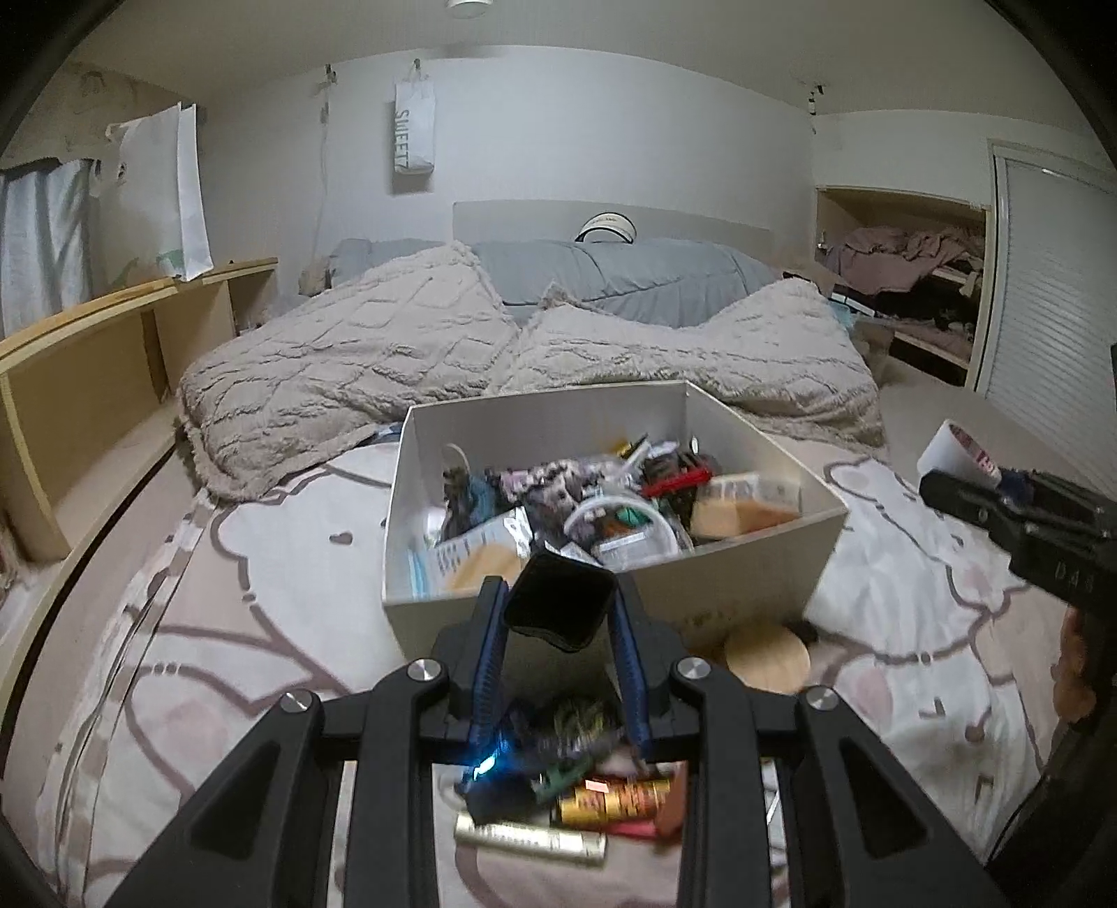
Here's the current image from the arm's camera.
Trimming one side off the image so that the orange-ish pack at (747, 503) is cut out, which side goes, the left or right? right
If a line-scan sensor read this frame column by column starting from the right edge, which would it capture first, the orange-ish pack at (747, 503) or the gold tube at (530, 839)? the orange-ish pack
